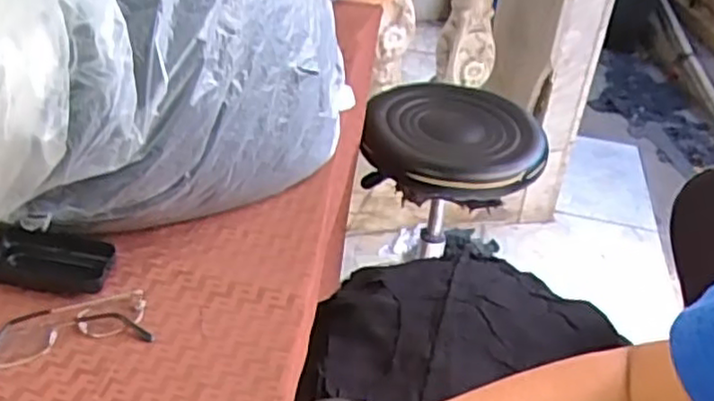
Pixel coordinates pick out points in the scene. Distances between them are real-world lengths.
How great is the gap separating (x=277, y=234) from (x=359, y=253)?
955 mm

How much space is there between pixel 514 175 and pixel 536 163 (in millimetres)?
58

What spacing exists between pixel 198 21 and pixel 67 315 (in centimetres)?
25.8

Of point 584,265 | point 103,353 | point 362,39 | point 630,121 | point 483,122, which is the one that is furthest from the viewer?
point 630,121

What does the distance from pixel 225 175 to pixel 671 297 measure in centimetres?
141.2

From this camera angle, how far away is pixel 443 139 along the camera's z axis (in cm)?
114.3

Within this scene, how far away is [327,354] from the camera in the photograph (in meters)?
0.735

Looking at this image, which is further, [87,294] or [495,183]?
[495,183]

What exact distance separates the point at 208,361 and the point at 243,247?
0.138 m

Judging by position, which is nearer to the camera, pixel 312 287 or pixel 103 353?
pixel 103 353

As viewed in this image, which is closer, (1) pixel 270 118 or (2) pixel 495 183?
(1) pixel 270 118

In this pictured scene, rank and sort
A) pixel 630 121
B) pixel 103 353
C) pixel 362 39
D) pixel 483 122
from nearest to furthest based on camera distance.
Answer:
pixel 103 353
pixel 362 39
pixel 483 122
pixel 630 121

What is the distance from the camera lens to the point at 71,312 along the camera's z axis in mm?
546

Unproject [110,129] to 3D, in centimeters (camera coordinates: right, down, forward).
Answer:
(-17.7, -5.1, 48.7)

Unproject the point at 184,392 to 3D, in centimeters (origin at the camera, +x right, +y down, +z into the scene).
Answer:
(-12.9, 14.3, 51.3)

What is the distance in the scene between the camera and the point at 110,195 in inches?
21.38

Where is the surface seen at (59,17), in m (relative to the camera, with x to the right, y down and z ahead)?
(-0.212, -0.130, 0.476)

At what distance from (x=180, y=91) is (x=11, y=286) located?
228 mm

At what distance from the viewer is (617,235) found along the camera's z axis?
173.0cm

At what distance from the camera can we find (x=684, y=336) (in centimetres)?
30.9

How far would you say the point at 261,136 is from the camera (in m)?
0.645

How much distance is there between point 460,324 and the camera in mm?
743

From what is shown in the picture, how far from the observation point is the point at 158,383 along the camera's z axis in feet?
1.697
